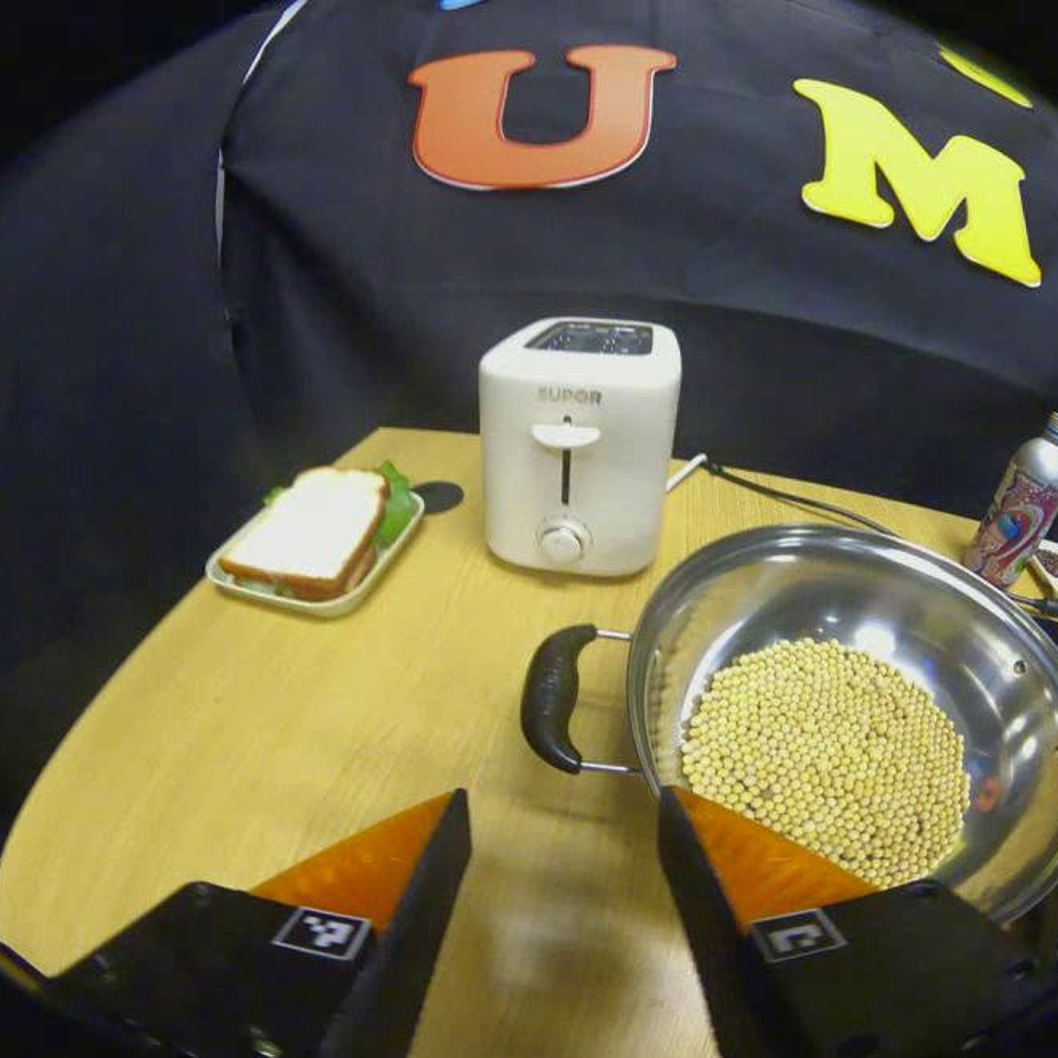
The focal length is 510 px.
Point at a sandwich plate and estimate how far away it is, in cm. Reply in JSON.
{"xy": [244, 589], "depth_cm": 28.4}
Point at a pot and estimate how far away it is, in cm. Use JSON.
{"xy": [793, 581], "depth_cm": 27.5}
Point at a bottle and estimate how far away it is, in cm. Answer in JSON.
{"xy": [999, 530], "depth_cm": 33.6}
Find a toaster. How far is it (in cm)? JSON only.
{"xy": [578, 378], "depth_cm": 25.1}
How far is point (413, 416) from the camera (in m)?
0.582
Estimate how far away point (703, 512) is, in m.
0.425
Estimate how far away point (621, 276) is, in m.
0.457
